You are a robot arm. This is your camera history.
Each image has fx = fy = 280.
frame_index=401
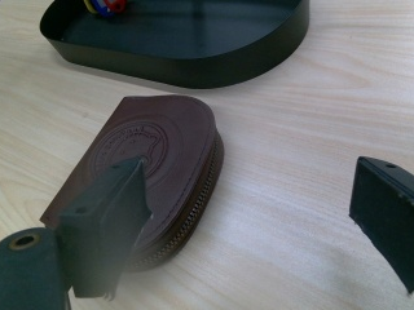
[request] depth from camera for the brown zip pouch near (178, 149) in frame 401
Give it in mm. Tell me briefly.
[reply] Somewhere near 159mm.
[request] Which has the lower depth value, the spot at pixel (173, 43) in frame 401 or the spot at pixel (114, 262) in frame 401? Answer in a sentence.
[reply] The spot at pixel (114, 262) in frame 401 is closer to the camera.
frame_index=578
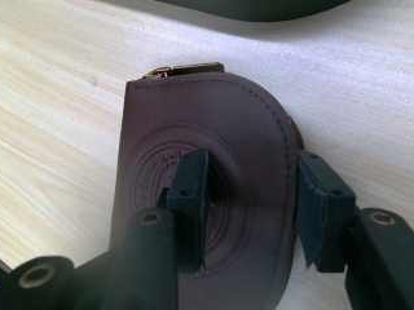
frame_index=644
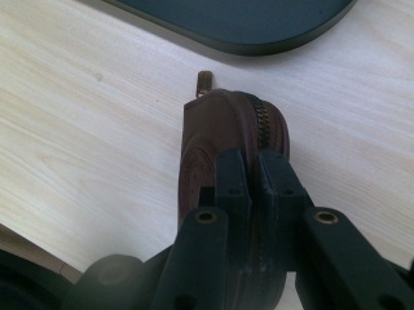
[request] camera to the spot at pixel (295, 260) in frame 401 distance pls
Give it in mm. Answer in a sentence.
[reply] The depth is 134mm.
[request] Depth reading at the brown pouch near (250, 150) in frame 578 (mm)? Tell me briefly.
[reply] About 89mm from the camera.
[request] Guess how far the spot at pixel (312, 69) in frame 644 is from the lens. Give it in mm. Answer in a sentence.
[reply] Its depth is about 176mm.
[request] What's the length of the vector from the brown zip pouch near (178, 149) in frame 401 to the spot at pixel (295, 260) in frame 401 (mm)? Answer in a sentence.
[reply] It comes to 84mm.
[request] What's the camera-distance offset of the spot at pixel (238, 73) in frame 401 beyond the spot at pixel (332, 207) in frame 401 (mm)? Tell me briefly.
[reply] Close to 62mm.
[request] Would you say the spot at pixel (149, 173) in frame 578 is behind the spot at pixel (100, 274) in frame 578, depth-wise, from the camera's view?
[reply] yep
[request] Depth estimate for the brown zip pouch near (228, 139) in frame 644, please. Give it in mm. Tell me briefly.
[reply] 129mm, roughly.
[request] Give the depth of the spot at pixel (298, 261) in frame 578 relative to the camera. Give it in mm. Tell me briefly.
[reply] Somewhere near 123mm.
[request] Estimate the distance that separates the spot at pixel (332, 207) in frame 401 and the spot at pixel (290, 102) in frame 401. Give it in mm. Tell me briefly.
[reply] 79mm
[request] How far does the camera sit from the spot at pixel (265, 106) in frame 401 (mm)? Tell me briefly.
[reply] Around 193mm.
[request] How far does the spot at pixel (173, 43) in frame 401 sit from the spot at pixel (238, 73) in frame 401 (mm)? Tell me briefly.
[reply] Around 94mm.
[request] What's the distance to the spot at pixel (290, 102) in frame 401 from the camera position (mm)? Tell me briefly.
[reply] About 189mm.
